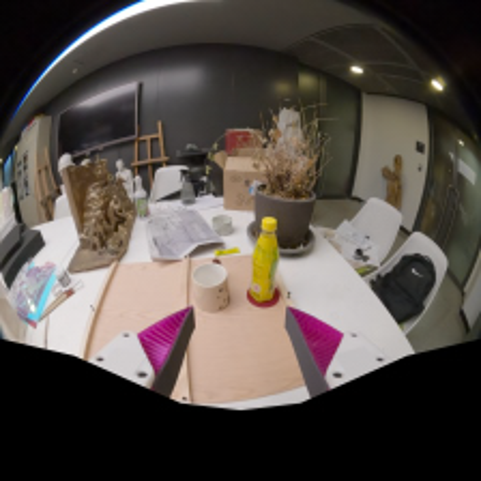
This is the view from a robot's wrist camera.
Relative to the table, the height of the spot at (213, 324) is 0.0 centimeters.
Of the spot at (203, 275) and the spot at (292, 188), the spot at (292, 188) is higher.
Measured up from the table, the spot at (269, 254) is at 15.9 centimeters.
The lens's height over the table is 39.5 centimeters.
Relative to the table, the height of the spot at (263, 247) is 17.5 centimeters.
